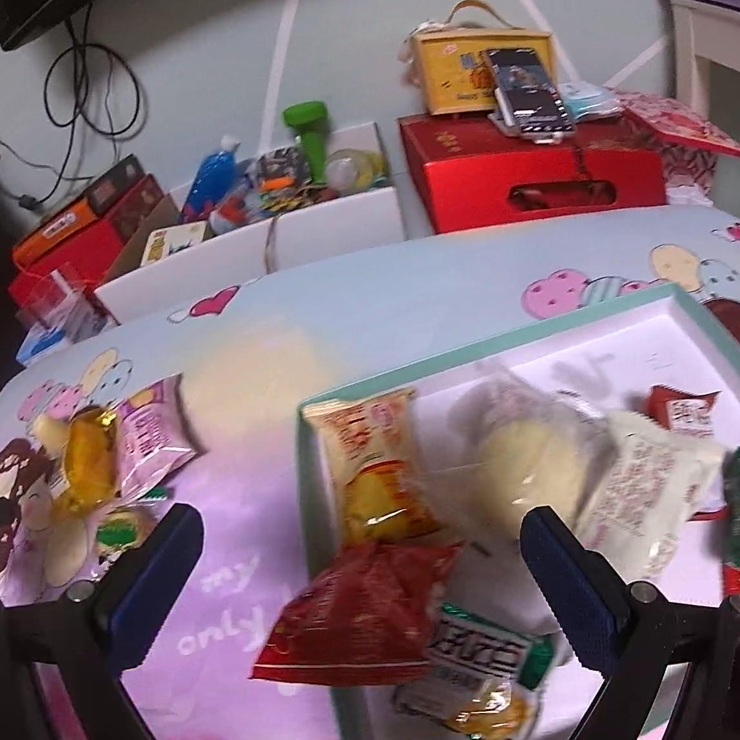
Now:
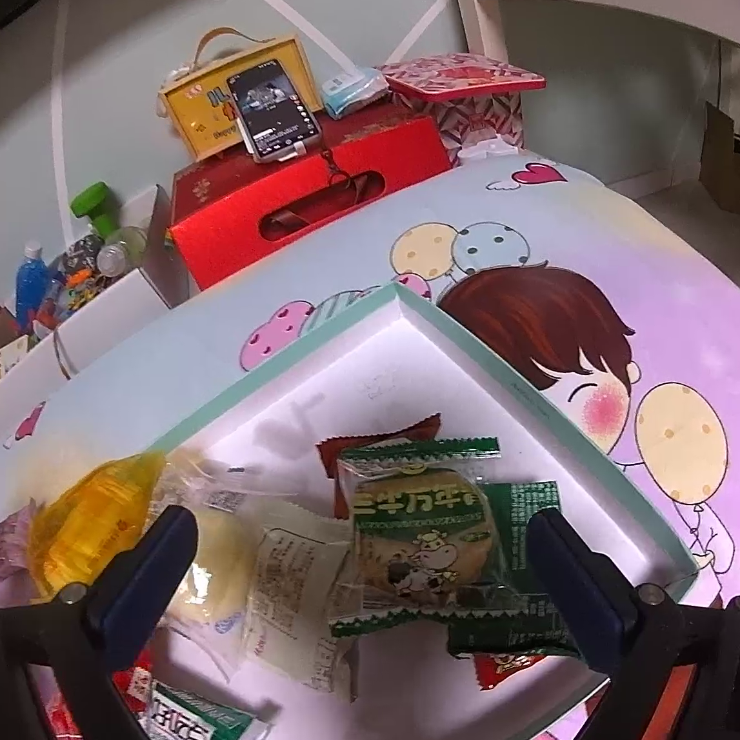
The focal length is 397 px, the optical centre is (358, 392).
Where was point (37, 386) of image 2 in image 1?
[223, 271]
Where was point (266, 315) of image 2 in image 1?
[542, 272]
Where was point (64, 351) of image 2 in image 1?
[275, 243]
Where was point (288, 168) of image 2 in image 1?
[540, 151]
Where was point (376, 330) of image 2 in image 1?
[651, 316]
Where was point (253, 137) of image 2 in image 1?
[514, 111]
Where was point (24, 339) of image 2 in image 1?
[201, 224]
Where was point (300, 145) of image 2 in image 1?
[558, 135]
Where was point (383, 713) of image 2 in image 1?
hidden
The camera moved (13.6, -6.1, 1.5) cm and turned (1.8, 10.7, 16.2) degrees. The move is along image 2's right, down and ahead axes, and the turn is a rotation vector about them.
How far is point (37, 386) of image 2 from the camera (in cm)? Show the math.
Match in image 1: (223, 271)
Lens distortion: too large to triangulate
Estimated depth ≈ 37.3 cm
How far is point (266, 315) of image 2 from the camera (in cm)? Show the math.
Match in image 1: (542, 272)
Lens distortion: too large to triangulate
Estimated depth ≈ 30.5 cm
